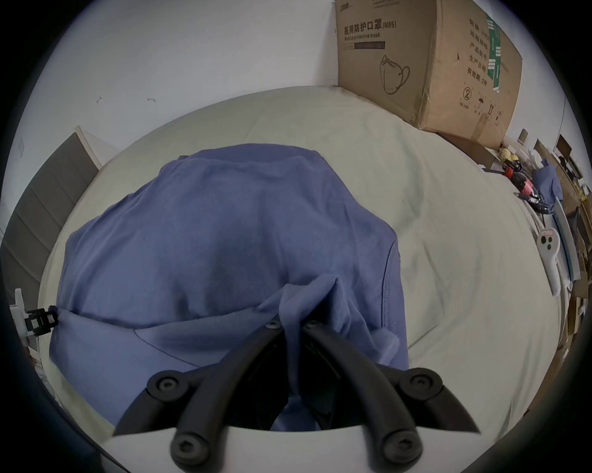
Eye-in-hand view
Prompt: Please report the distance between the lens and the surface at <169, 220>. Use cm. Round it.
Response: 15

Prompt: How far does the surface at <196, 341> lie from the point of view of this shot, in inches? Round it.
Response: 4

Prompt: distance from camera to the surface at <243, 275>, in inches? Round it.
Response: 5

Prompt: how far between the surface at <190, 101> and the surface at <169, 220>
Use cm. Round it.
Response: 87

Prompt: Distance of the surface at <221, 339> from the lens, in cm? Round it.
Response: 10

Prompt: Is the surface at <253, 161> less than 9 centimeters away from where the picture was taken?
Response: no

